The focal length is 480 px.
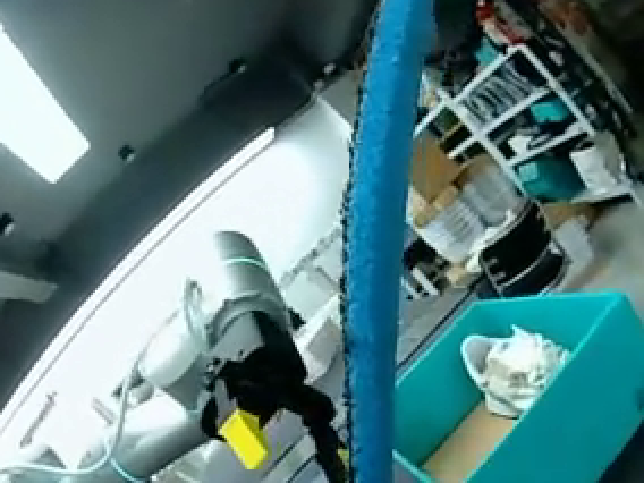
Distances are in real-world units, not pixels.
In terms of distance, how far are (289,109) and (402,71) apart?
17.403 ft

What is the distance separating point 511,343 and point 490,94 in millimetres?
3323

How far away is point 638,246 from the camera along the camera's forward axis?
2382mm

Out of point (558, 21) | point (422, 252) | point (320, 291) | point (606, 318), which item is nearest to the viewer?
point (606, 318)

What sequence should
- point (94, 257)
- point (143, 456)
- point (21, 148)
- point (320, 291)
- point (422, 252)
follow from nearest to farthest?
point (143, 456) → point (21, 148) → point (422, 252) → point (320, 291) → point (94, 257)

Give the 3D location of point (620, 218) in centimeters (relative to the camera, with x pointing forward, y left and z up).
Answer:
(292.5, -206.9, 28.2)

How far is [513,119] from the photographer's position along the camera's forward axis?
11.582 ft

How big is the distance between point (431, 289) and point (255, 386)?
3.220m

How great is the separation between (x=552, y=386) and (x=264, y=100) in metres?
5.110

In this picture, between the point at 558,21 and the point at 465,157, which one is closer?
the point at 558,21

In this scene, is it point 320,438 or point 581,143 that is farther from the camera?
point 581,143

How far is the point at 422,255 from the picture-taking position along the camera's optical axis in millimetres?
3537

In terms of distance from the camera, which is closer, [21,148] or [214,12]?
[21,148]

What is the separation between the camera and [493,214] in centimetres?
280.4

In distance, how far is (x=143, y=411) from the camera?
63.1cm

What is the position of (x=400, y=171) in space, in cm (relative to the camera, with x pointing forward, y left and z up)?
(7.3, -1.2, 1.1)

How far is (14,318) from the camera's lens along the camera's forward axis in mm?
4417

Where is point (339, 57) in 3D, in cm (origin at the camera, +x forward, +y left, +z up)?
(512.1, -13.4, 209.8)

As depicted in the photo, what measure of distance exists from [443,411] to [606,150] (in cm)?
282.6

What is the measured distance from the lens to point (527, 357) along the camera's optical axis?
21.79 inches

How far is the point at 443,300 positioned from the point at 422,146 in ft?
4.819

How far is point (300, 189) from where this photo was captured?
497.3 cm

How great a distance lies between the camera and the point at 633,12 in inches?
141.90
